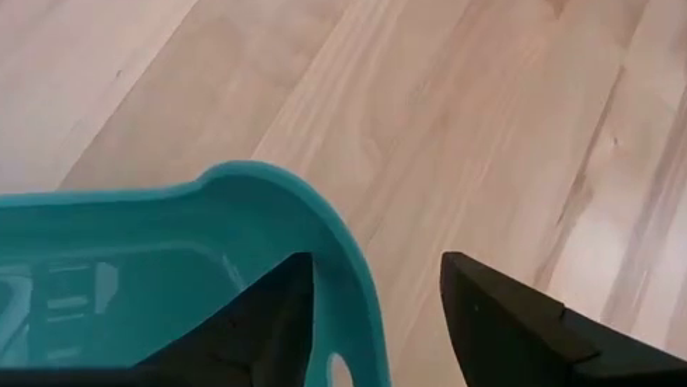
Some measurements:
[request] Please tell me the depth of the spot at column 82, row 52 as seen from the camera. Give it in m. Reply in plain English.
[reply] The spot at column 82, row 52 has a depth from the camera of 0.152 metres.
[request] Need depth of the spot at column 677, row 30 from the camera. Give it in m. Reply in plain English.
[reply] From the viewpoint of this photo, the spot at column 677, row 30 is 0.259 metres away.
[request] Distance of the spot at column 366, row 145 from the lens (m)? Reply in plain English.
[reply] The scene depth at the spot at column 366, row 145 is 0.187 metres.
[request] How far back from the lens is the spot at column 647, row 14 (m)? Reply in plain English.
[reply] The spot at column 647, row 14 sits 0.251 metres from the camera.
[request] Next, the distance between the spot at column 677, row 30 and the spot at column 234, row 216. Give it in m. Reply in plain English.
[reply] A string stretched from the spot at column 677, row 30 to the spot at column 234, row 216 would measure 0.271 metres.
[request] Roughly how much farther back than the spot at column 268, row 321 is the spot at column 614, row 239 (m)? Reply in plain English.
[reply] Relative to the camera, the spot at column 614, row 239 is deeper than the spot at column 268, row 321 by 0.163 metres.
